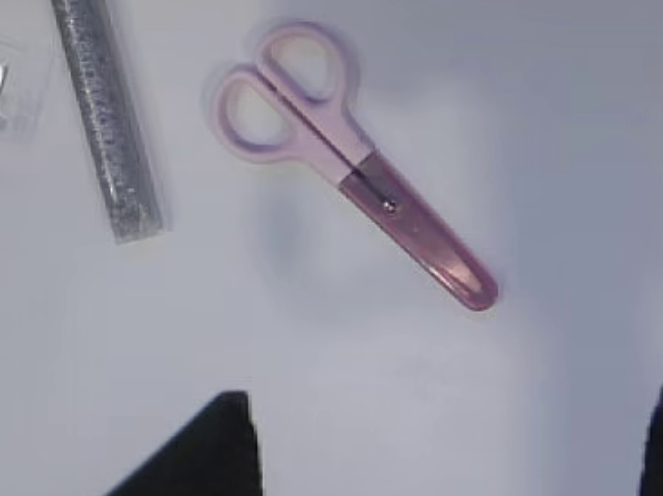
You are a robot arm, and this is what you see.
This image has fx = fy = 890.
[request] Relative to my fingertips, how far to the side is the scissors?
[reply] 41 mm to the left
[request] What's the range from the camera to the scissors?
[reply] Around 311 mm
